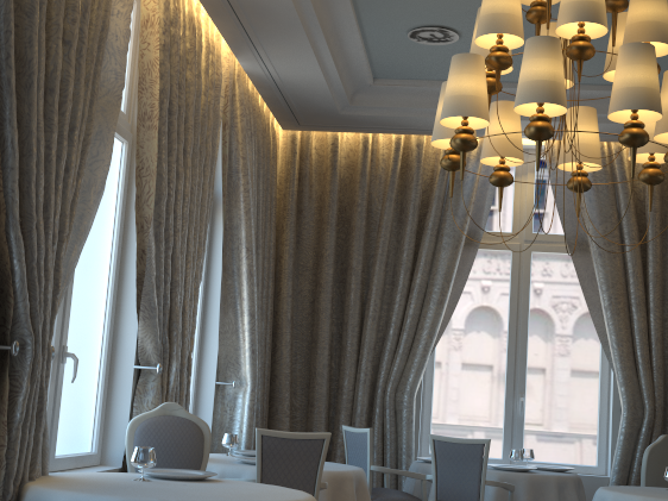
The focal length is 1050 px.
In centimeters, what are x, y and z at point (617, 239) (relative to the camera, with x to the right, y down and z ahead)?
(278, -11, 1035)

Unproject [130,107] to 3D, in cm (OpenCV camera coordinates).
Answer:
(-144, -101, 742)

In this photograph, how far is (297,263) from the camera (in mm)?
10962

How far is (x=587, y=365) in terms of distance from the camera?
17.0m

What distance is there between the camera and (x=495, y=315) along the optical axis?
17252mm

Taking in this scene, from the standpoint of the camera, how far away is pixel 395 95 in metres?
10.1

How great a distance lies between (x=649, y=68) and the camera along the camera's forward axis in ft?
16.7

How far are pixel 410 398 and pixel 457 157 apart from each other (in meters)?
4.80

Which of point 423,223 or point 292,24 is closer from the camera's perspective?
point 292,24

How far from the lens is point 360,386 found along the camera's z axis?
1036 centimetres

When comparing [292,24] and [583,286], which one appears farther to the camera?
[583,286]

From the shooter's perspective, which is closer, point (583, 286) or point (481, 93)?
point (481, 93)

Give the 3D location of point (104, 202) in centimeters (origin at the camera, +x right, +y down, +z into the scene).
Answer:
(-161, -33, 737)

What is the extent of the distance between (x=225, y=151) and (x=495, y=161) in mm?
3360

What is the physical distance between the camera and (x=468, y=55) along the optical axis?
5.44 metres

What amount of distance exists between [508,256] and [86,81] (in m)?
12.5

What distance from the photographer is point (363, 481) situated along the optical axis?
24.8ft

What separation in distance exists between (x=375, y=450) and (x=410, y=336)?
1167 mm

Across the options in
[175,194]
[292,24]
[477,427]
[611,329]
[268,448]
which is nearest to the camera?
[268,448]

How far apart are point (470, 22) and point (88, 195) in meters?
3.77

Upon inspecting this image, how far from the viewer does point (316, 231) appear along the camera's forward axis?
1098 centimetres

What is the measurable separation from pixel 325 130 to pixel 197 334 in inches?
105

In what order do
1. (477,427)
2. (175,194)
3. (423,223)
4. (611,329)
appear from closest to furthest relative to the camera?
(175,194)
(611,329)
(423,223)
(477,427)
